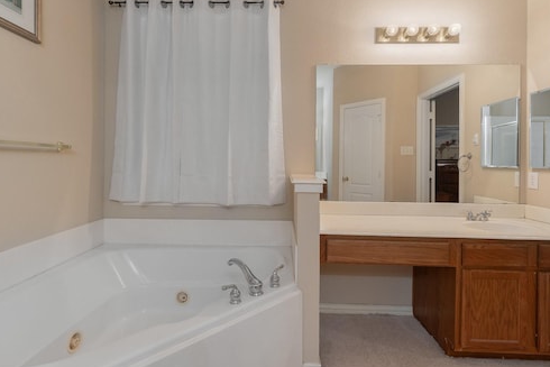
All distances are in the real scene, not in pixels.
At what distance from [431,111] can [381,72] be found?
1.49 ft

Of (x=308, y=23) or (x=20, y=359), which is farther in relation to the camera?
(x=308, y=23)

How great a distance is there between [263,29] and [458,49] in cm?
139

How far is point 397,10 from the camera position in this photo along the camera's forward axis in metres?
2.31

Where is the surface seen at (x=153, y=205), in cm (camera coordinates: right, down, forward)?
(-88, 16, 242)

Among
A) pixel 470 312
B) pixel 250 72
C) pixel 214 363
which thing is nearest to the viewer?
pixel 214 363

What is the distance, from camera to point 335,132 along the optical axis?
2.42 m

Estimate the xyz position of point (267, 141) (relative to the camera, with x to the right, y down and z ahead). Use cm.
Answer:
(-5, -28, 225)

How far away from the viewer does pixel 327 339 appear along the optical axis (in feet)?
7.24

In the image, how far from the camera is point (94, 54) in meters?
2.24

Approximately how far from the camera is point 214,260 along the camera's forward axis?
2.24 meters

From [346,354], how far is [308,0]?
2331 mm

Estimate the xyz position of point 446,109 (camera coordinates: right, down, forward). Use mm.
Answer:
(1209, -527, 2345)

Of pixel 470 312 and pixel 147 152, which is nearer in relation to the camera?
pixel 470 312

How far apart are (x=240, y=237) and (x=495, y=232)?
1579mm

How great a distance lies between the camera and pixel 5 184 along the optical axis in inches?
61.6

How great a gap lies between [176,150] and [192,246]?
0.68 m

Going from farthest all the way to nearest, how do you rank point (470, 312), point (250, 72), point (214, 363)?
point (250, 72) → point (470, 312) → point (214, 363)

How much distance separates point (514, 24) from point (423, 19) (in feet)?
2.07

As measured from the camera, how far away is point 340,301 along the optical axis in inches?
101

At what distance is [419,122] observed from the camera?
238 centimetres

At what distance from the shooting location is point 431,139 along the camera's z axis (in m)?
2.38
